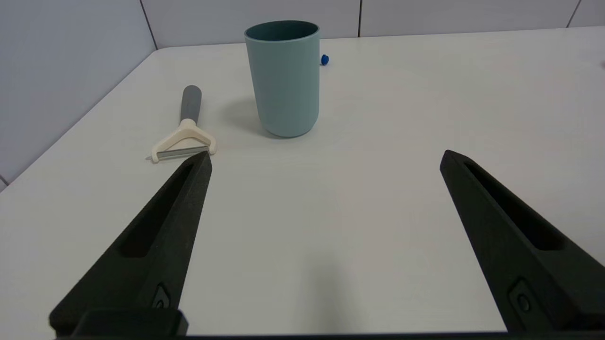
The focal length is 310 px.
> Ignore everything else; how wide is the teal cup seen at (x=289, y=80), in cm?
6.5 cm.
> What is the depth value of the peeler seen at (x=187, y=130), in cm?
33.9 cm.
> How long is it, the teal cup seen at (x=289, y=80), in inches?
4.7 in.
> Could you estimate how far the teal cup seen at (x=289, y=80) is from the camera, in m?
0.288 m.
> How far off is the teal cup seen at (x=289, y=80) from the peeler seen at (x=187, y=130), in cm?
13.3 cm.
